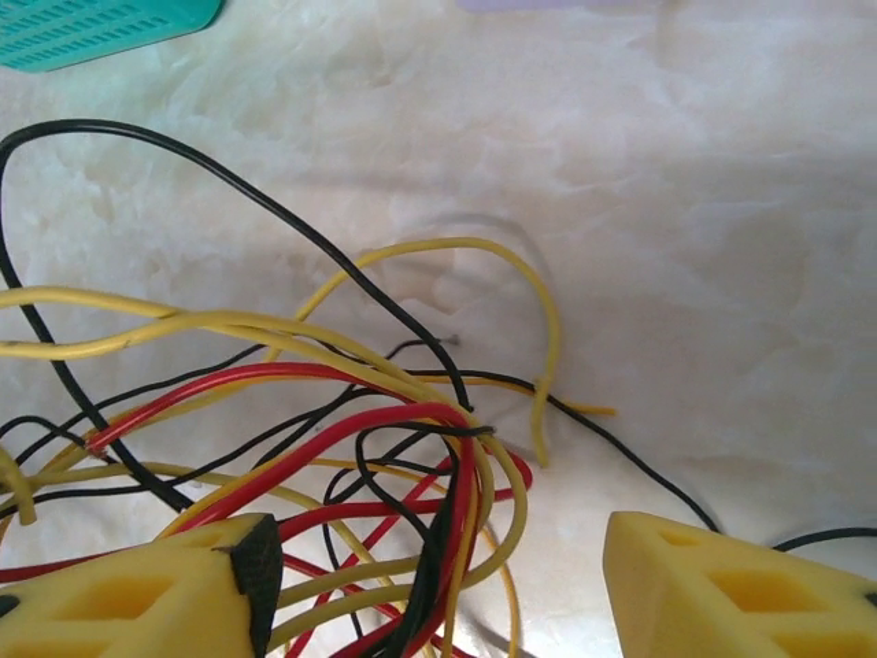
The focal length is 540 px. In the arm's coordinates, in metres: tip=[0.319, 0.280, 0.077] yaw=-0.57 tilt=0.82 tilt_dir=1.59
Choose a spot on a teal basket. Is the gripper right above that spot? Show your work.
Teal basket: pixel (47, 34)
Spot straight below the gripper: (562, 502)
Gap right in the image ≈ -0.246 m
Gap up in the image ≈ 0.225 m
Image right, in the arm's axes = (cos(yaw), sin(yaw)) = (cos(-0.57), sin(-0.57)) = (0.842, -0.540)
Image up, in the arm's axes = (-sin(yaw), cos(yaw)) = (0.540, 0.842)
Move = gap right × image right + gap up × image up = -0.246 × (0.842, -0.540) + 0.225 × (0.540, 0.842) = (-0.086, 0.322) m
New position = tip + move = (0.319, 0.280) + (-0.086, 0.322) = (0.233, 0.602) m
Length of the move = √((-0.086)² + 0.322²) = 0.333 m
Lined up (within 0.02 m)? 0.333 ≥ 0.02, so no
